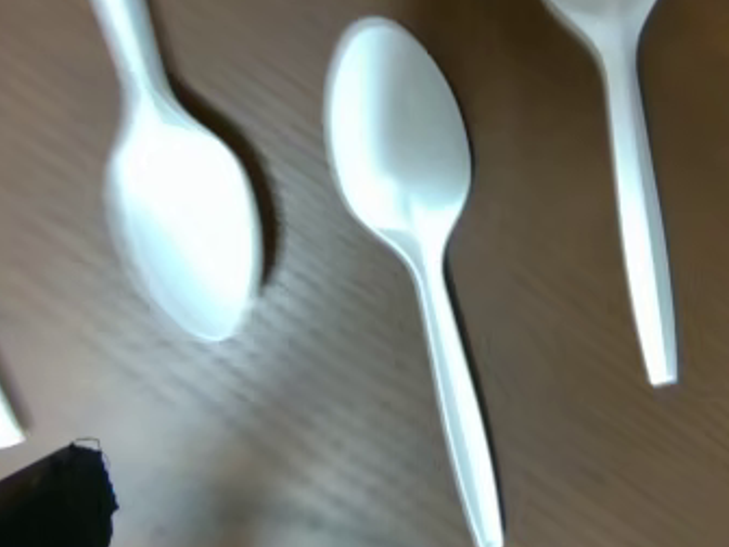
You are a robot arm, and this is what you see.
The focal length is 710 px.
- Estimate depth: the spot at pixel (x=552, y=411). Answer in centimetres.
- 21.8 centimeters.
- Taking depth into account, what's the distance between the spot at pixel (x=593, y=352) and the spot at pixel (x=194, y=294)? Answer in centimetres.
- 12.0 centimeters.
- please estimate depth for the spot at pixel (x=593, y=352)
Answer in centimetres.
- 21.0 centimeters.
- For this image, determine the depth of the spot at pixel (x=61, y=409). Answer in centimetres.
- 23.3 centimeters.
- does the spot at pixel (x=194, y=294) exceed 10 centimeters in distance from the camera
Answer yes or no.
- Yes.
